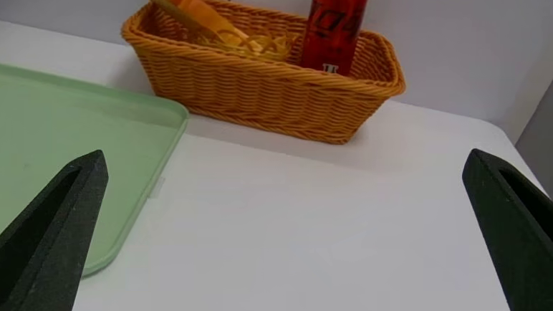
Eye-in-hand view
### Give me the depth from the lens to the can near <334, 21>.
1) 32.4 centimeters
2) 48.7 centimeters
2) 48.7 centimeters

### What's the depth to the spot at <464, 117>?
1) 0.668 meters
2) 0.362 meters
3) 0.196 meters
1) 0.668 meters

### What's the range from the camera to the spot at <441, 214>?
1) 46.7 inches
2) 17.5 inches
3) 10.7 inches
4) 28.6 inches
2) 17.5 inches

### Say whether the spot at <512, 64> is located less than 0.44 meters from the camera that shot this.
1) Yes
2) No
2) No

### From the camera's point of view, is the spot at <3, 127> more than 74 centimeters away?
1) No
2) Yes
1) No

